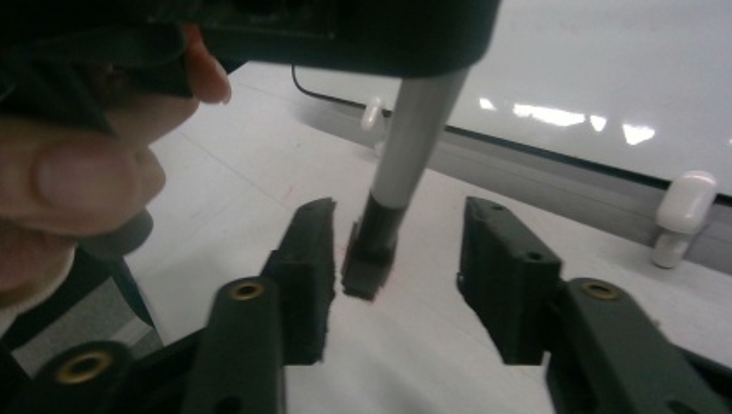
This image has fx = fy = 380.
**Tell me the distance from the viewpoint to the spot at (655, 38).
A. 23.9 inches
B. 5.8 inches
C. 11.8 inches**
B. 5.8 inches

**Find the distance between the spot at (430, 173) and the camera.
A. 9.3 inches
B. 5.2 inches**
A. 9.3 inches

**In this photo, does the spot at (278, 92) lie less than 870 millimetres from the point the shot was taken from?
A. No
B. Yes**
B. Yes

